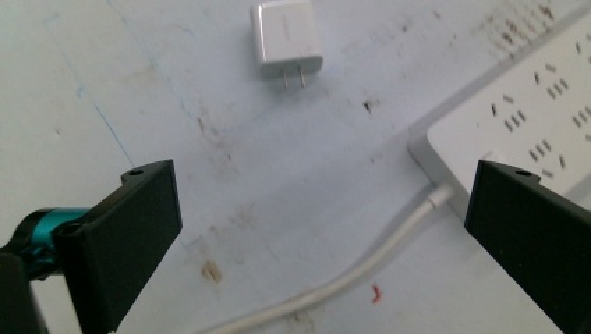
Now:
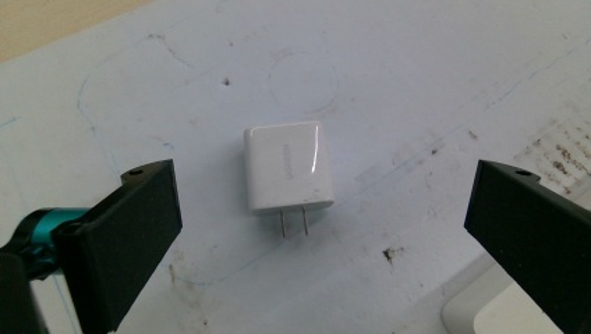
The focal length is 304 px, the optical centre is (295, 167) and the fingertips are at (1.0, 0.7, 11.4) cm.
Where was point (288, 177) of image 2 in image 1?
[286, 39]
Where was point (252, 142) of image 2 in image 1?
[257, 15]
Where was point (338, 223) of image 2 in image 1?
[327, 84]
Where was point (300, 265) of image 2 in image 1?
[299, 114]
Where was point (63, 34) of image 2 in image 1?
out of view
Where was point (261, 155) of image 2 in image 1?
[264, 23]
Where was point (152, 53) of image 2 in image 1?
out of view
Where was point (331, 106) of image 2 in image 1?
out of view
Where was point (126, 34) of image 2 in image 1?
out of view
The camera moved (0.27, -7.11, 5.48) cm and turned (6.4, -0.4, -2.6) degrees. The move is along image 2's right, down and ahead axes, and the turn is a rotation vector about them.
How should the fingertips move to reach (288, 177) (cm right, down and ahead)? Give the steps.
Same point in image 1: (286, 39)
Lens distortion: small
Corrected for the turn = (286, 39) rotated by (-6.4, 0.4, 2.6) degrees = (293, 77)
Disparity in y = 77 − 177 = -100 px
Pixels from centre = 77 − 167 = -90 px
Depth = (focal length × move down − pixels from centre × move ahead) / disparity = (304 × (-7.11) − (-90) × 5.48) / (-100) = (-2161.44 − (-493.2)) / (-100) = -1668.24 / (-100) = 16.7 cm
Right of the camera = (x − centre x) × depth / focal length = (288 − 295) × 16.7 / 304 = -0.4 cm
Down from the camera = (y − centre y) × depth / focal length = (177 − 167) × 16.7 / 304 = 0.5 cm
Offset = (right, down, depth) − fingertips = (-0.4, 0.5, 16.7) − (1.0, 0.7, 11.4) = (-1.4, -0.2, 5.3) cm
If I closed now, would that point be between the fingertips? no
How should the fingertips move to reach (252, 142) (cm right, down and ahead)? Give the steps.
Same point in image 1: (257, 15)
Lens distortion: small
Corrected for the turn = (257, 15) rotated by (-6.4, 0.4, 2.6) degrees = (267, 54)
Disparity in y = 54 − 142 = -88 px
Pixels from centre = 54 − 167 = -113 px
Depth = (focal length × move down − pixels from centre × move ahead) / disparity = (304 × (-7.11) − (-113) × 5.48) / (-88) = (-2161.44 − (-619.24)) / (-88) = -1542.2 / (-88) = 17.5 cm
Right of the camera = (x − centre x) × depth / focal length = (252 − 295) × 17.5 / 304 = -2.5 cm
Down from the camera = (y − centre y) × depth / focal length = (142 − 167) × 17.5 / 304 = -1.4 cm
Offset = (right, down, depth) − fingertips = (-2.5, -1.4, 17.5) − (1.0, 0.7, 11.4) = (-3.5, -2.1, 6.1) cm
If I closed now, would that point be between the fingertips? no
